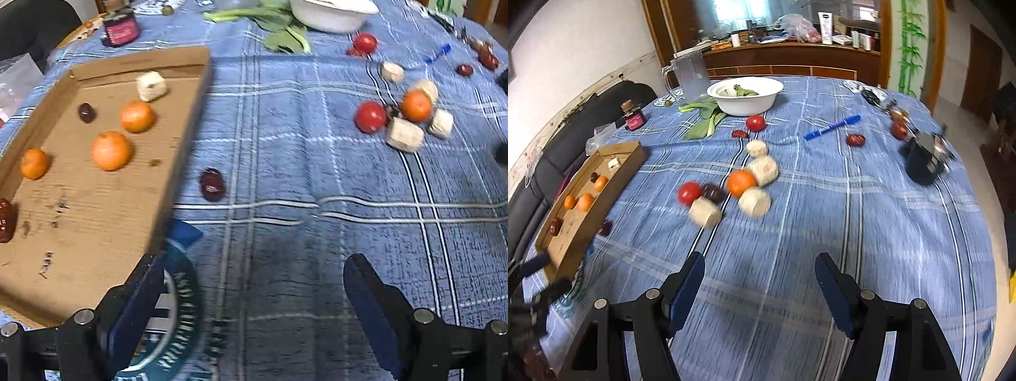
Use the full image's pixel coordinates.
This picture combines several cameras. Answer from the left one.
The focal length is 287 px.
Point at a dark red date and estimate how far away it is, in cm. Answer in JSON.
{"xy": [211, 184], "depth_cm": 21.1}
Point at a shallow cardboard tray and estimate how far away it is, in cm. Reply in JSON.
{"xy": [181, 146], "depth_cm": 21.3}
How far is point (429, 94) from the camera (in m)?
0.257
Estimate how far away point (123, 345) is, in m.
0.067
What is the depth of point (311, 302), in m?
0.165
